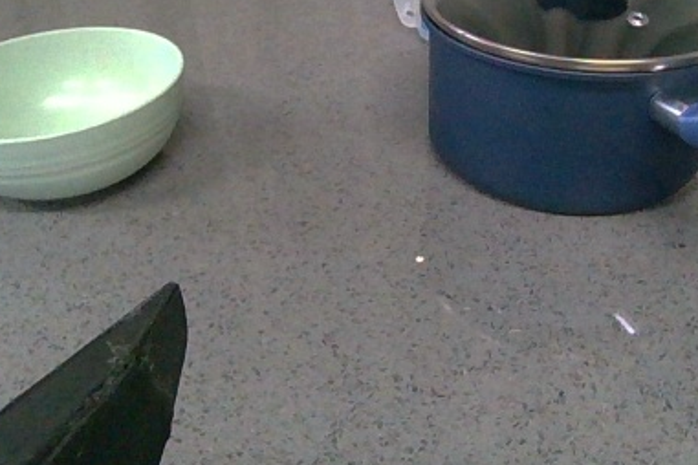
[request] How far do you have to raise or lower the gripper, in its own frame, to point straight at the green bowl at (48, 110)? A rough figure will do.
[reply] Down: 13 centimeters.
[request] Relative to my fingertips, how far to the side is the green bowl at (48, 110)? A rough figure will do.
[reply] Left: 23 centimeters.
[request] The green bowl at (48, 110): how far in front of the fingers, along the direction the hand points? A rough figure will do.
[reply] 31 centimeters.
